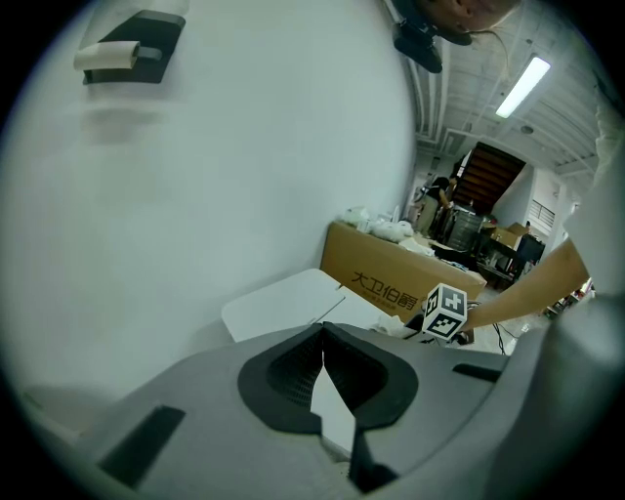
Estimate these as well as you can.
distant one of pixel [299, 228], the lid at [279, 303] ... pixel [299, 228]
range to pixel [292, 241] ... 62 cm
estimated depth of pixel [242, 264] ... 46 cm
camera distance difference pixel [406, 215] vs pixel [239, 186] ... 345 cm
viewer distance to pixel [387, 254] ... 63 cm
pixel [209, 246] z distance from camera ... 35 cm
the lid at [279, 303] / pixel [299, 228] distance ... 33 cm
